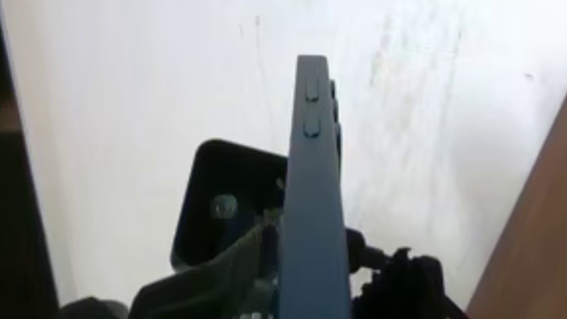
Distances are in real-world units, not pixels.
(1) How far is pixel [101, 22] located from pixel [485, 109]? Write numbers in words.
Solution: twenty-seven centimetres
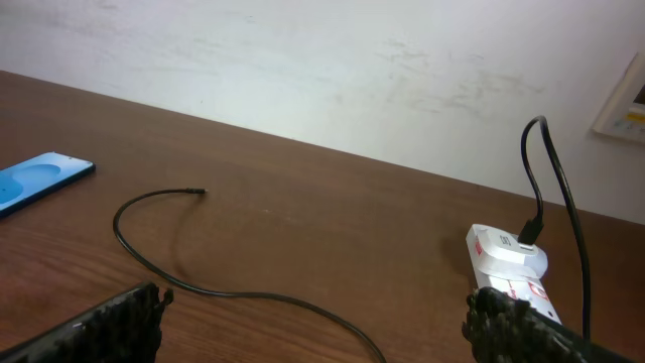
(2) How far is pixel [20, 296] located from pixel [497, 135]? Write numbers in words.
Solution: sixty-five centimetres
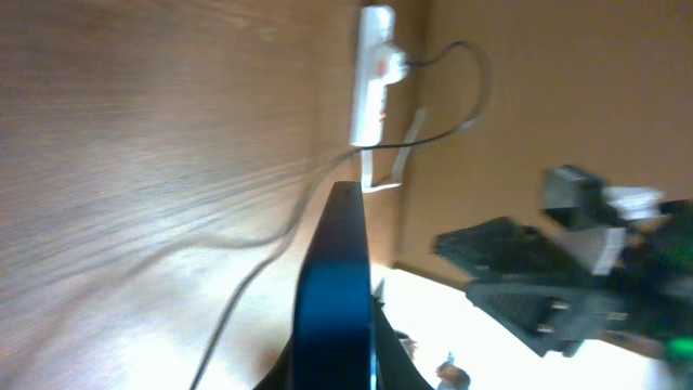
(3) How far is pixel [540, 24] located from pixel [105, 88]? Write numbers in words.
Solution: eighty-one centimetres
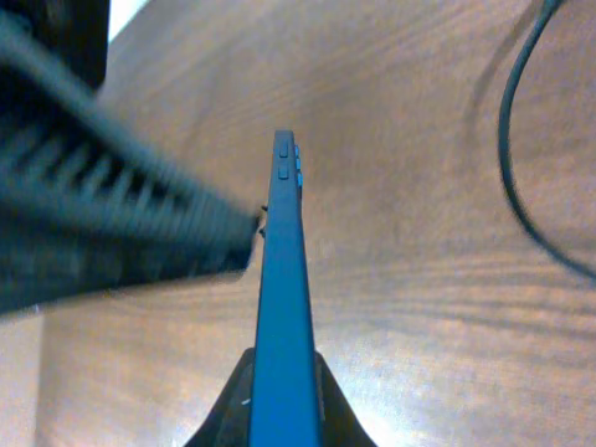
(4) How far is pixel [343, 257] located from pixel [214, 391]? Write numbers in words.
Solution: eighteen centimetres
